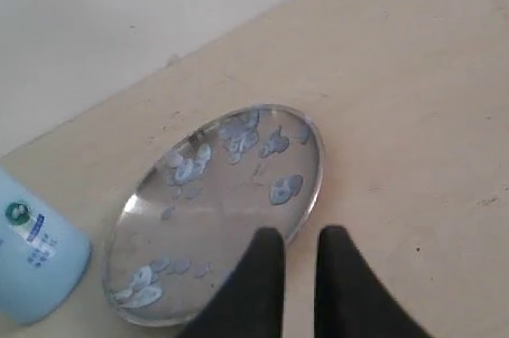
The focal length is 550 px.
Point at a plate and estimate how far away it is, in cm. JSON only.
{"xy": [241, 175], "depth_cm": 46.2}
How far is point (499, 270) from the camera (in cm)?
28.9
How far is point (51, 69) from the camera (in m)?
0.681
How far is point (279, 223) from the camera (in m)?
0.397
